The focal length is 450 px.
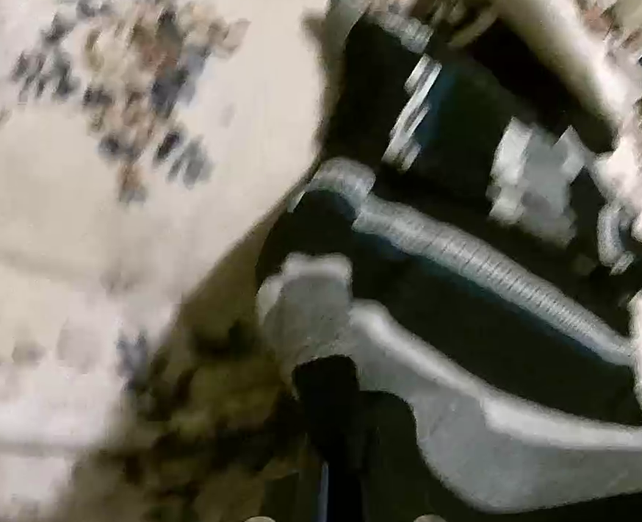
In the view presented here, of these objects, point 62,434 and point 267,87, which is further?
point 267,87

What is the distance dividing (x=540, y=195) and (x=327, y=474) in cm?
44.4

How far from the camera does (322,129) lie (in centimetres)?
36.1

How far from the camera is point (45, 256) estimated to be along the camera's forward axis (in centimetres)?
24.8

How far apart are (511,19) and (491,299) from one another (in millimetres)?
379

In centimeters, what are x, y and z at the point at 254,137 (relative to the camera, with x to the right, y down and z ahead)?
(-5.0, -9.4, 32.8)

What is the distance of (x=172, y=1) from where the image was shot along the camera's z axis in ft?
1.182

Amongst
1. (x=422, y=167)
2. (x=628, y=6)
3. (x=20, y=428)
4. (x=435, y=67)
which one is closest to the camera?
(x=20, y=428)

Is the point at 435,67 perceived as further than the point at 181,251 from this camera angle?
Yes

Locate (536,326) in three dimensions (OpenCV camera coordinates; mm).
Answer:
(190, 54, 363)

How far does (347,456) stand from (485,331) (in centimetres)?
26.7

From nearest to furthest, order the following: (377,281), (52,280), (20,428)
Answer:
(20,428) < (52,280) < (377,281)

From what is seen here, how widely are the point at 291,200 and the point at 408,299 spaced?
0.360 ft

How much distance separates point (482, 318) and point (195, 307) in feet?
0.712

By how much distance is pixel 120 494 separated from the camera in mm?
218

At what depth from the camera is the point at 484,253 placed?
1.209 feet

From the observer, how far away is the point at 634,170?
66.2 cm

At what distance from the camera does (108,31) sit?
12.36 inches

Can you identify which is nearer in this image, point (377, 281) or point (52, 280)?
point (52, 280)

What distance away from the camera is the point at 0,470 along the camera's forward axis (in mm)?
194

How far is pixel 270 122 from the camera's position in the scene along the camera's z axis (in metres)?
0.341

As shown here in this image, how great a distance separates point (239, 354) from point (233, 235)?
0.078 m

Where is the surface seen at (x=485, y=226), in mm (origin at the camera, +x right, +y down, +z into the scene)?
(147, -33, 385)
